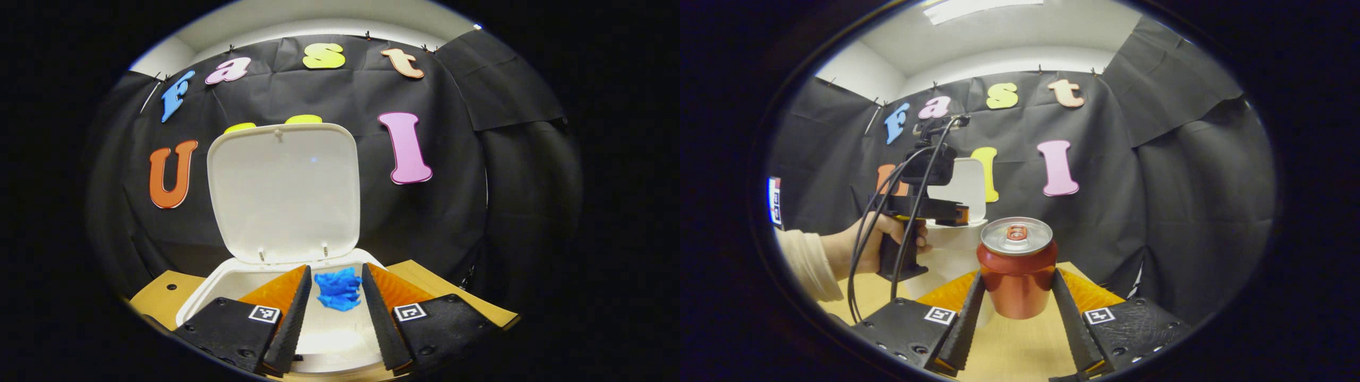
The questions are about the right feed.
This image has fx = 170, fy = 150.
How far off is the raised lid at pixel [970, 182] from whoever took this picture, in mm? 457 millimetres
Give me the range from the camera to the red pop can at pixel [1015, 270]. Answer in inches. 4.0 inches
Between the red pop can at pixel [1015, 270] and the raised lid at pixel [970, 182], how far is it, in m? 0.394 metres
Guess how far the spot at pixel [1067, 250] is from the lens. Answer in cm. 76.3 centimetres
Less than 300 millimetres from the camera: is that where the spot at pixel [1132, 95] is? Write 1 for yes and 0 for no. 0
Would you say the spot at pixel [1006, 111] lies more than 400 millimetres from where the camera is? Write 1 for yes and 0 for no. 1
